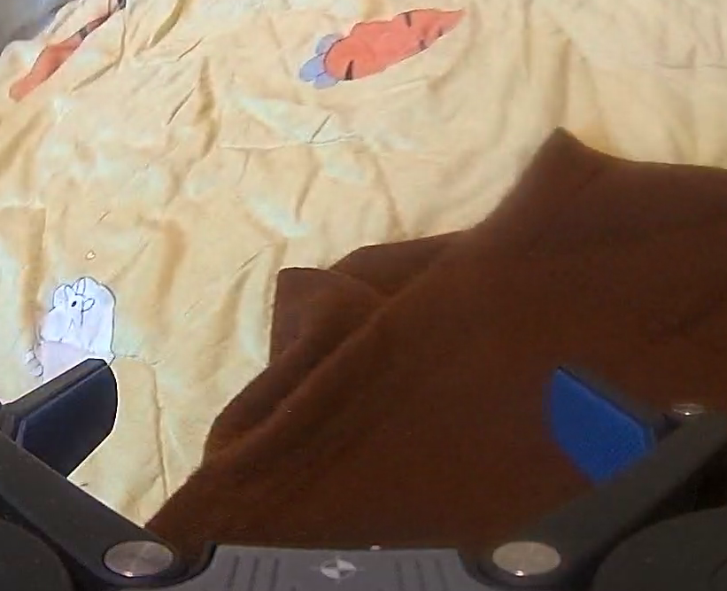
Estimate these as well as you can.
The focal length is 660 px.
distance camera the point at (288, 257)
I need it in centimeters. 29.4
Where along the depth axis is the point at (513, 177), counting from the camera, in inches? 10.8
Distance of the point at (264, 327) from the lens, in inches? 10.9
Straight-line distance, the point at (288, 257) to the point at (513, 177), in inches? 4.1
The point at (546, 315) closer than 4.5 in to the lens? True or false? false
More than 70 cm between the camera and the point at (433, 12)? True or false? false
